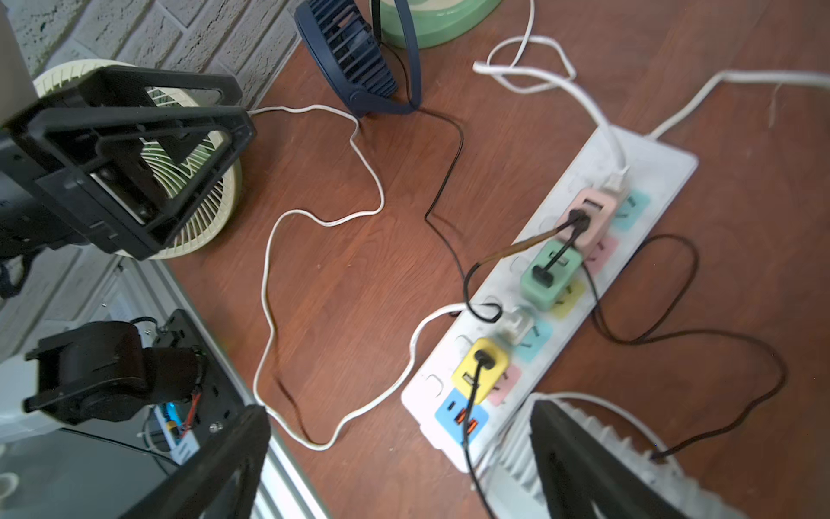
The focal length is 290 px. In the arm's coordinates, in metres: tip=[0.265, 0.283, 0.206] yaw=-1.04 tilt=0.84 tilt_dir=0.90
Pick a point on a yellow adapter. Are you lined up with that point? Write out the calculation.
Yellow adapter: pixel (462, 377)
Where the gripper would land, going straight down: (474, 385)
Error right in the picture ~ -0.010 m
Error up in the picture ~ 0.004 m
Picture right, in the arm's axes = (cos(yaw), sin(yaw)) = (cos(-1.04), sin(-1.04)) = (0.506, -0.862)
Picture up, in the arm's axes = (-sin(yaw), cos(yaw)) = (0.862, 0.506)
Move = error right * picture right + error up * picture up = -0.010 * (0.506, -0.862) + 0.004 * (0.862, 0.506) = (-0.002, 0.011) m
Target = tip + move = (0.265, 0.283) + (-0.002, 0.011) = (0.263, 0.294) m
Distance to move = sqrt((-0.002)**2 + 0.011**2) = 0.011 m
Lined up (within 0.02 m)? 0.011 < 0.02, so yes
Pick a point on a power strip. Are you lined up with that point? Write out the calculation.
Power strip: pixel (661, 170)
Where the gripper would land, going straight down: (474, 385)
Error right in the picture ~ 0.155 m
Error up in the picture ~ 0.156 m
Picture right, in the arm's axes = (cos(yaw), sin(yaw)) = (cos(-1.04), sin(-1.04)) = (0.506, -0.862)
Picture up, in the arm's axes = (-sin(yaw), cos(yaw)) = (0.862, 0.506)
Move = error right * picture right + error up * picture up = 0.155 * (0.506, -0.862) + 0.156 * (0.862, 0.506) = (0.213, -0.055) m
Target = tip + move = (0.265, 0.283) + (0.213, -0.055) = (0.478, 0.228) m
Distance to move = sqrt(0.213**2 + (-0.055)**2) = 0.220 m
Lined up (within 0.02 m)? 0.220 >= 0.02, so no
